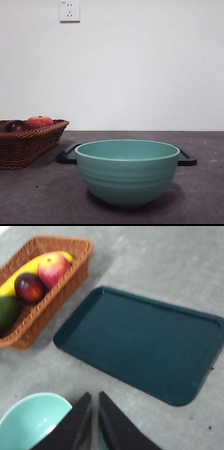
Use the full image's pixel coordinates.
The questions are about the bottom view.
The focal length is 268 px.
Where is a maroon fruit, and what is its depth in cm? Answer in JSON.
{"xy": [28, 287], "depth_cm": 53.2}
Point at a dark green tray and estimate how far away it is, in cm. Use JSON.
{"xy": [145, 344], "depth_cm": 43.3}
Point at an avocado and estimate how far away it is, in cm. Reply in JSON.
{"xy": [3, 314], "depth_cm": 51.0}
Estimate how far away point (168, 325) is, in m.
0.442
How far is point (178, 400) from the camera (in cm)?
36.1
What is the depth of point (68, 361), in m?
0.466
